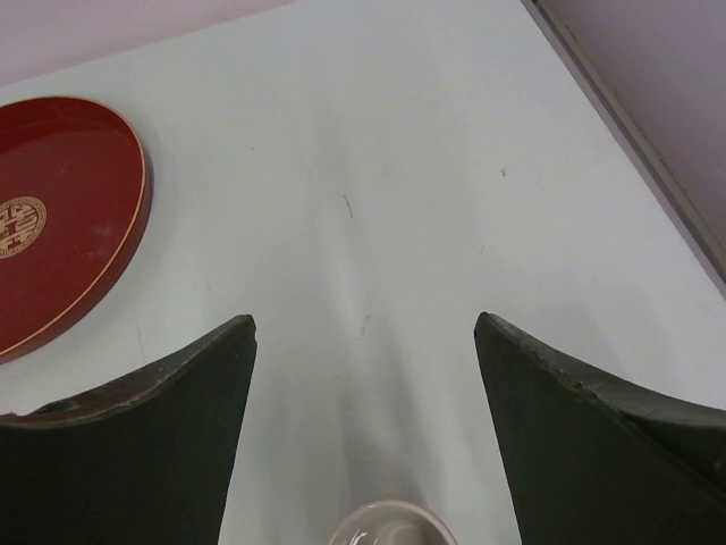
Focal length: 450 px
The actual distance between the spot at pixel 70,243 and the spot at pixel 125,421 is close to 0.40 meters.
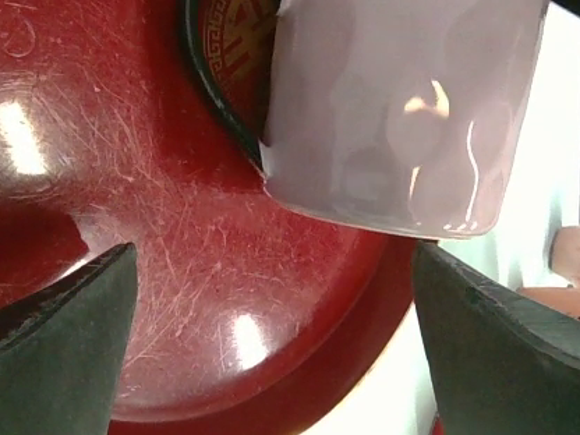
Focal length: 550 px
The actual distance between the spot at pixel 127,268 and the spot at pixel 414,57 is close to 0.09 meters.
